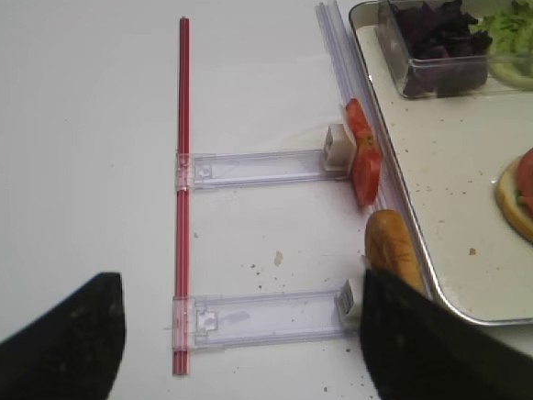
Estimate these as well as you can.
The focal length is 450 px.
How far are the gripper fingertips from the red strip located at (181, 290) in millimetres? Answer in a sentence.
Measured at the fingertips, my distance to the red strip located at (181, 290) is 233 mm.
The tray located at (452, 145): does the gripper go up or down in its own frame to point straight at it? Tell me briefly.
Move down.
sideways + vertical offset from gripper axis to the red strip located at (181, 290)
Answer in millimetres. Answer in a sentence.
It's 45 mm left and 122 mm down in the gripper's frame.
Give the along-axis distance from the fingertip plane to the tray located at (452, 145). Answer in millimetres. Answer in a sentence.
Counting only the direction the gripper points, the tray located at (452, 145) is ahead of the jaw tips by 298 mm.
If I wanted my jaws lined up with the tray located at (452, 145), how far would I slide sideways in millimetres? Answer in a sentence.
In the left-right direction, the tray located at (452, 145) is displaced from the claw by 196 mm right.
